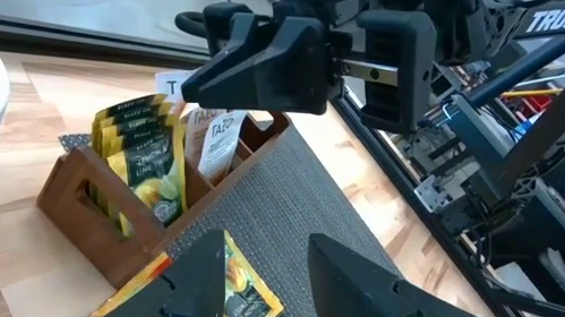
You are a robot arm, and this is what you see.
Operator: How much does the wrist need to advance for the fingertips to be even with the compartment tray at (99, 221)? (in centimeters) Just the number.
Robot: 9.6
Operator: Left or right: which way must the jaws travel to line up with the compartment tray at (99, 221)?
Robot: left
